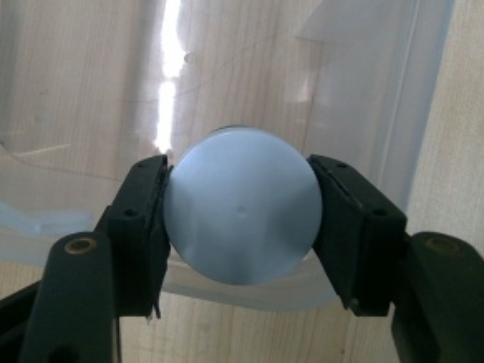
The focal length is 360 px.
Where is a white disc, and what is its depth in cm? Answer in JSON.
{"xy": [242, 199], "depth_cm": 8.5}
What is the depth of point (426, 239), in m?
0.070
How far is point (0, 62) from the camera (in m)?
0.197
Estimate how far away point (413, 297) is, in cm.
6.6
